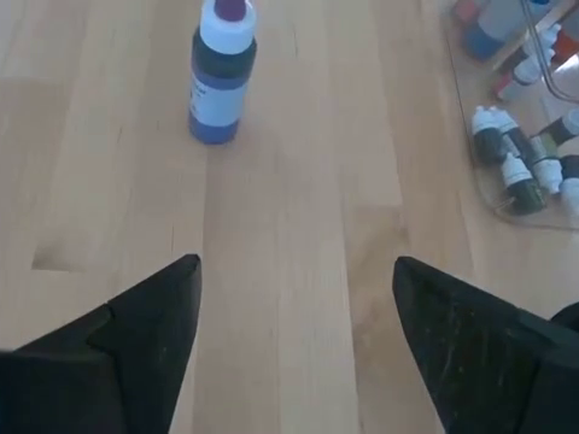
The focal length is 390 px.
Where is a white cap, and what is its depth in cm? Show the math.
Pixel: (226, 35)
Edge pixels: (200, 26), (255, 28)
Apparent span = sqrt((255 - 200)^2 + (28 - 26)^2) = 55 px
Physical span ≈ 2.7 cm
Distance = focal length * physical span / apparent span = 390 * 2.7 / 55 = 19.1 cm
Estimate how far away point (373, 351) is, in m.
0.229
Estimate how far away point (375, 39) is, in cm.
33.4
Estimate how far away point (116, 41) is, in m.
0.282
